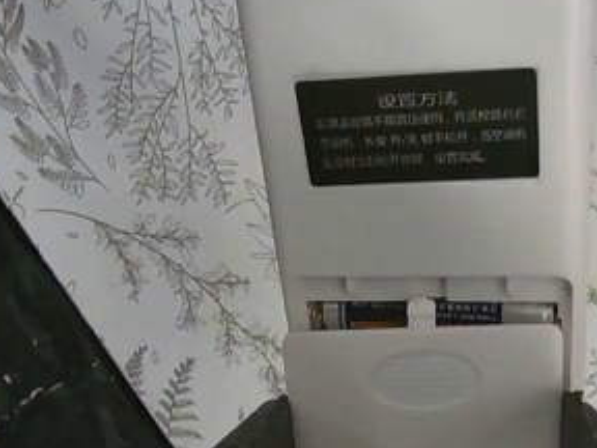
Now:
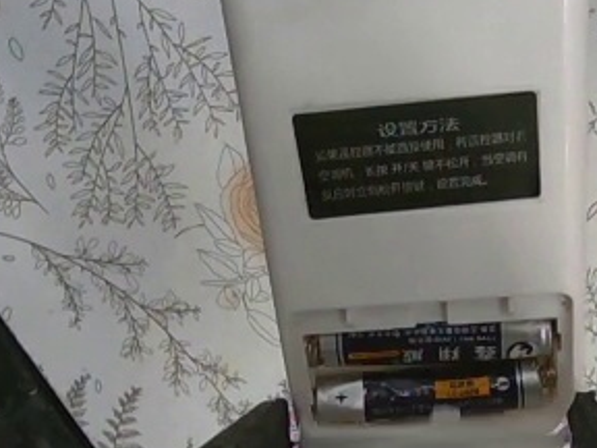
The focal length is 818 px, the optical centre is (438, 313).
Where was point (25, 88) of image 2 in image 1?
[88, 74]
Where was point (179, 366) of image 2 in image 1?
[230, 336]
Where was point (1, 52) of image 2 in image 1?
[66, 42]
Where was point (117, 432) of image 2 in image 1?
[172, 401]
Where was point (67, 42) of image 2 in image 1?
[126, 30]
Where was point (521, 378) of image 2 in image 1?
moved
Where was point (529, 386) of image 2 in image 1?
moved
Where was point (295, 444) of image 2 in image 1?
on the gripper
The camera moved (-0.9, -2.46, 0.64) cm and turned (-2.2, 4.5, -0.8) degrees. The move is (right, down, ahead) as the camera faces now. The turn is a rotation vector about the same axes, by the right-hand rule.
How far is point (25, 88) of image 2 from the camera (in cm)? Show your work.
Match in image 1: (88, 74)
Lens distortion: small
Without the rotation = (88, 74) rotated by (2.2, -4.5, 0.8) degrees = (8, 24)
Parallax in y = 24 - 88 = -64 px
Pixels from centre = 24 - 313 = -289 px
Depth = (focal length * move down - pixels from centre * move ahead) / parallax = (818 * (-2.46) - (-289) * 0.64) / (-64) = (-2012.28 - (-184.96)) / (-64) = -1827.32 / (-64) = 28.6 cm
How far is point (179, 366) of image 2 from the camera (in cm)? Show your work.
Match in image 1: (230, 336)
Lens distortion: small
Without the rotation = (230, 336) rotated by (2.2, -4.5, 0.8) degrees = (160, 301)
Parallax in y = 301 - 366 = -65 px
Pixels from centre = 301 - 313 = -12 px
Depth = (focal length * move down - pixels from centre * move ahead) / parallax = (818 * (-2.46) - (-12) * 0.64) / (-65) = (-2012.28 - (-7.68)) / (-65) = -2004.6 / (-65) = 30.8 cm
